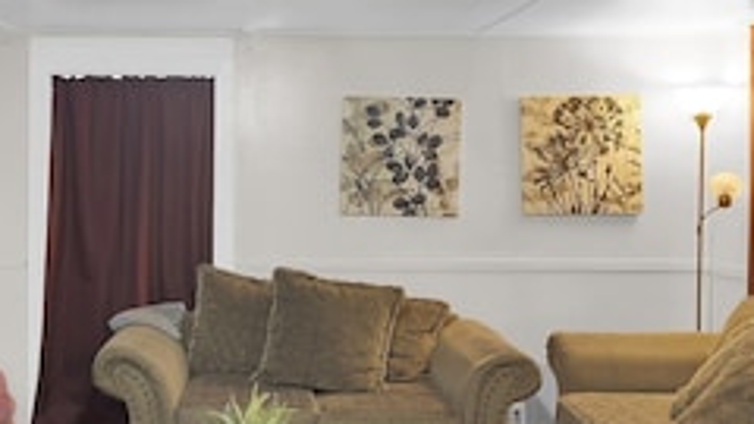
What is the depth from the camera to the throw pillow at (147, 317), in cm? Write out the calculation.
Edges: (110, 317), (185, 324)
True span parallel to the image plane ~ 37.4 cm
Span in pixels = sqrt((185 - 110)**2 + (324 - 317)**2) = 75 px
Focal length ~ 1050 px
Distance from the camera = focal length * true span / span in pixels = 1050 * 37.4 / 75 = 523.6 cm
